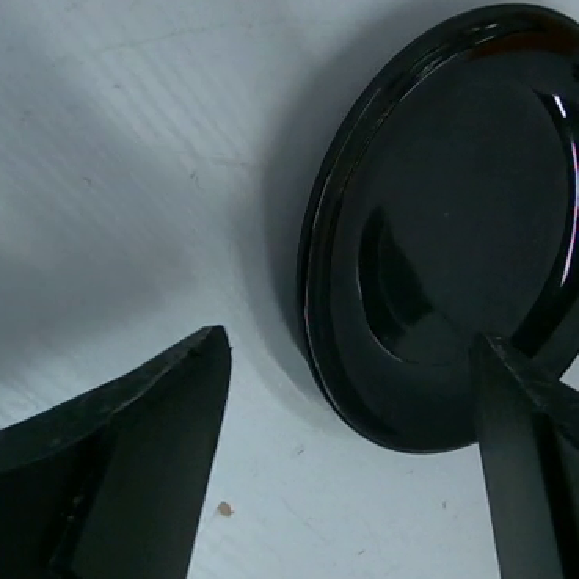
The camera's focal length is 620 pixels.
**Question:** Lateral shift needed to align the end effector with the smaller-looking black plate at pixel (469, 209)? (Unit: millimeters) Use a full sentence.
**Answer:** I need to move sideways to line up with the smaller-looking black plate at pixel (469, 209), and the move is 40 mm to the right.

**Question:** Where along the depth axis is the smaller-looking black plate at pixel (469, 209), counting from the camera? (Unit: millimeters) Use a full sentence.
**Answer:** The photo places the smaller-looking black plate at pixel (469, 209) at a depth of 213 mm.

